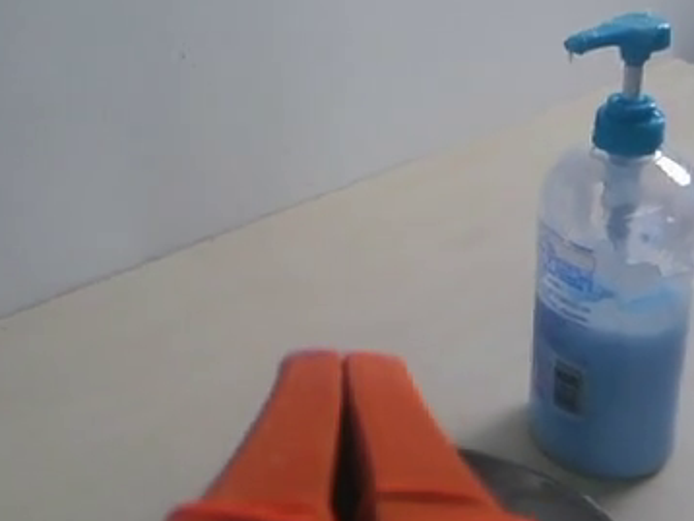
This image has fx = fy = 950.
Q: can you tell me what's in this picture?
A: a clear pump bottle partly filled with blue liquid stands near a pale wall, with orange gripper fingers in front and the edge of a dark, round metallic-looking object below.
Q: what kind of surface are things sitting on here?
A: a plain beige surface
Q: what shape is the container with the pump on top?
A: it's a rounded, upright cylinder that narrows at the neck.
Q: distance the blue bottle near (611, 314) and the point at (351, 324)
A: My estimate is 23.3 cm.
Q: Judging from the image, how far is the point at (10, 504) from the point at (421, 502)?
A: I get 53.0 cm.
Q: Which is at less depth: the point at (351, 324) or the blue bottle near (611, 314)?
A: The blue bottle near (611, 314) is the nearer one.
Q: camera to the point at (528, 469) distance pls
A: 55.3 cm.
